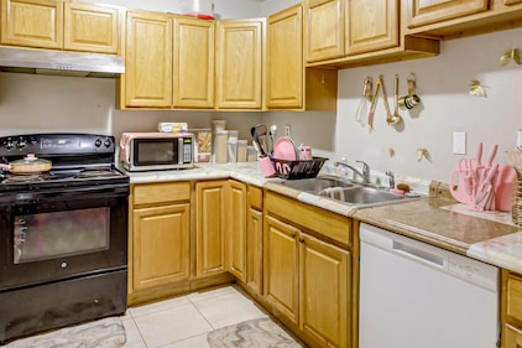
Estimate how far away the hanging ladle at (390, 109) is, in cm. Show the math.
Edge pixels: (394, 74), (398, 124)
Physical size: about 31.3 cm
Size in the image = sqrt((398 - 394)^2 + (124 - 74)^2) = 50 px
Focal length: about 390 px
Distance = focal length * physical size / size in the image = 390 * 31.3 / 50 = 244.1 cm
